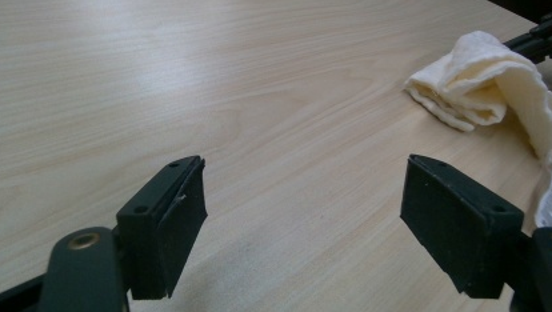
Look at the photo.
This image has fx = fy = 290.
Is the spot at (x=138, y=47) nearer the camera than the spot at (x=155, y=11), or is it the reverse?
spot at (x=138, y=47)

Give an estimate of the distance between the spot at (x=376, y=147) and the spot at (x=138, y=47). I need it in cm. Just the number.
20.3

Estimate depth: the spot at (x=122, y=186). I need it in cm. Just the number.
15.5

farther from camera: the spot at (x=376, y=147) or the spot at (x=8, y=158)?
spot at (x=376, y=147)

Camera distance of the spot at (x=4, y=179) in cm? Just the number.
14.6

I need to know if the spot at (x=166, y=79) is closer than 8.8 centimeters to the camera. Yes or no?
no

